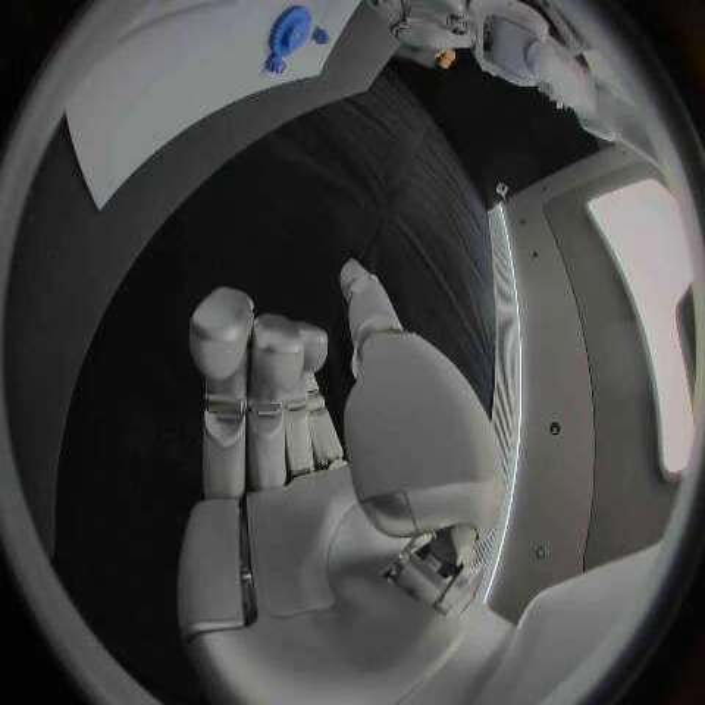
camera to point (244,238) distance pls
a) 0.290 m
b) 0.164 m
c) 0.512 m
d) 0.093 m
c) 0.512 m
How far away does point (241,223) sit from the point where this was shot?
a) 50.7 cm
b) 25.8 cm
a) 50.7 cm
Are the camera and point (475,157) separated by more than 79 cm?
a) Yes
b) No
a) Yes
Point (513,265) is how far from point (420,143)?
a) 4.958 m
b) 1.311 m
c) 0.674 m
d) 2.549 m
b) 1.311 m
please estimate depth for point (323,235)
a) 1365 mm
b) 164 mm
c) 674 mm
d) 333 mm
c) 674 mm
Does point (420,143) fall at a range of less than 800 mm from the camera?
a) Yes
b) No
b) No
